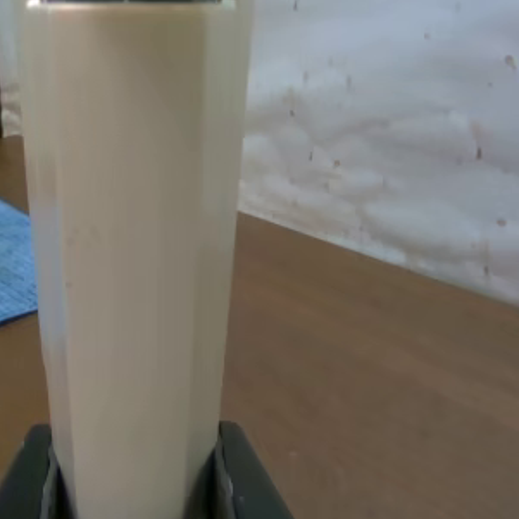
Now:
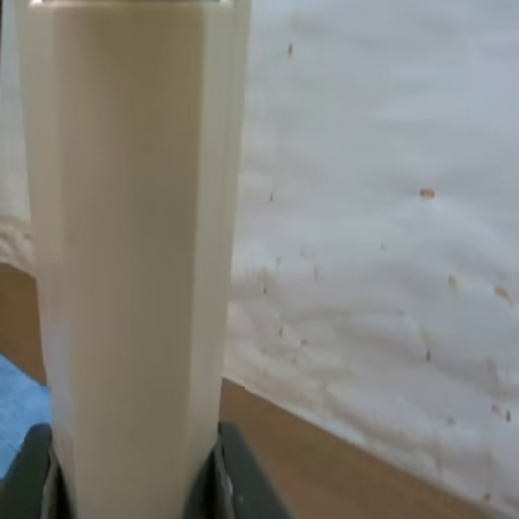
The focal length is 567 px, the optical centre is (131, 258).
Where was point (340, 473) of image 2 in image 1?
[380, 289]
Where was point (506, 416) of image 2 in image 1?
out of view
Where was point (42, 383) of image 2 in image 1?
hidden
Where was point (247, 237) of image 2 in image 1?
[271, 55]
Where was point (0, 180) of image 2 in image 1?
[1, 44]
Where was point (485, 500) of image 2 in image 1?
out of view
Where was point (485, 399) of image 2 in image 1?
out of view
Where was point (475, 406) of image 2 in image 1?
out of view
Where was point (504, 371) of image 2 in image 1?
out of view
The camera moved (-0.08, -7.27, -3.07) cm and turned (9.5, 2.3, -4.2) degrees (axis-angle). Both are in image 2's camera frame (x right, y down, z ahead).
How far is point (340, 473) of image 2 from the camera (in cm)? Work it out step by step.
In image 1: (380, 289)
Lens distortion: small
With the camera's turn undone = (380, 289) rotated by (-9.5, -2.3, 4.2) degrees = (353, 401)
Parallax in y = 401 − 473 = -72 px
Pixels from centre = 401 − 258 = 143 px
Depth = (focal length × move down − pixels from centre × move ahead) ÷ parallax = (567 × (-7.27) − 143 × (-3.07)) ÷ (-72) = (-4122.09 − (-439.01)) ÷ (-72) = -3683.08 ÷ (-72) = 51.2 cm
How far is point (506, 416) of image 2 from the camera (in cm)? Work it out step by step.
In image 1: out of view, so can't triangulate
Depth ≈ 45.0 cm
